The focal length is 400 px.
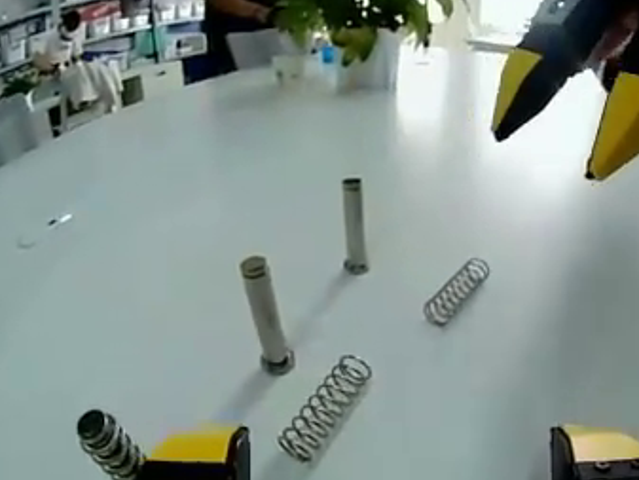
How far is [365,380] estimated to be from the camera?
0.561 ft

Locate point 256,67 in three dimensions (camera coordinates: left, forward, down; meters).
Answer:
(0.229, 1.268, -0.584)

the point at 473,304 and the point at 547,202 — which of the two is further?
the point at 547,202

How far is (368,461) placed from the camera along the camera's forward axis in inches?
5.33

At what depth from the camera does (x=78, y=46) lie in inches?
119.45

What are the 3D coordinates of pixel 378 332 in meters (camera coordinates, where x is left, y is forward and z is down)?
(-0.029, 0.197, 0.047)

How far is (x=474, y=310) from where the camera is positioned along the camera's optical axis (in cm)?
20.2

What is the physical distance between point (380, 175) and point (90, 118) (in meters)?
2.40

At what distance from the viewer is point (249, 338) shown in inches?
7.96

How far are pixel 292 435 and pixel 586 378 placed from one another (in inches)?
5.39

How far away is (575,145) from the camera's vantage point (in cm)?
44.0

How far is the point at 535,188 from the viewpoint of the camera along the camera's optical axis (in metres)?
0.33

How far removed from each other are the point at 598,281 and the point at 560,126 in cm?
42.1

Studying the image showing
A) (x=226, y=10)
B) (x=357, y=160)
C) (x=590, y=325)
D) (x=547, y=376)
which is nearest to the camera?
(x=547, y=376)

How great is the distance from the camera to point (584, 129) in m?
0.50

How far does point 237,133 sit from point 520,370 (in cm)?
48.9

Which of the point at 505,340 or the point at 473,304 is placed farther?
the point at 473,304

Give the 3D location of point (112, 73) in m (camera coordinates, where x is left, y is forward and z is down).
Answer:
(1.331, 2.116, -1.031)

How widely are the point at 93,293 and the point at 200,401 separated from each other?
5.43 inches

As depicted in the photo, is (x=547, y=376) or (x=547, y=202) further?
(x=547, y=202)

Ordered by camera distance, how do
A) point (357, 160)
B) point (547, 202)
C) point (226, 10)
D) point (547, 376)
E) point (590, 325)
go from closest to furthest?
point (547, 376)
point (590, 325)
point (547, 202)
point (357, 160)
point (226, 10)

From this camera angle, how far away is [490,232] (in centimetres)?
26.7

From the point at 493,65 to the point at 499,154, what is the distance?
3.066 feet
